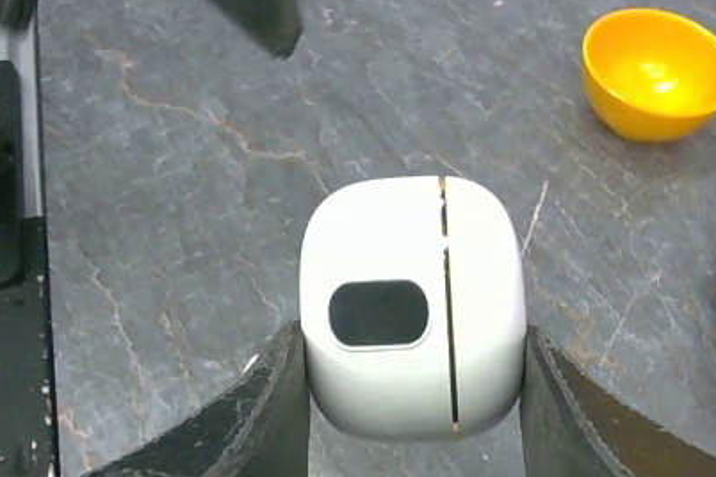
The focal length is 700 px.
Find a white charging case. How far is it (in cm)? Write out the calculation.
Location: (410, 276)
Endpoints: (405, 179), (419, 439)
Size in the image = √((419 - 405)² + (439 - 179)²) = 260 px
Real size ≈ 5.2 cm
Distance from the camera = focal length · real size / size in the image = 700 · 5.2 / 260 = 14.0 cm
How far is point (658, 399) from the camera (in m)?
0.41
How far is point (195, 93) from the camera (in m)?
0.52
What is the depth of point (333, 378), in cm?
13.1
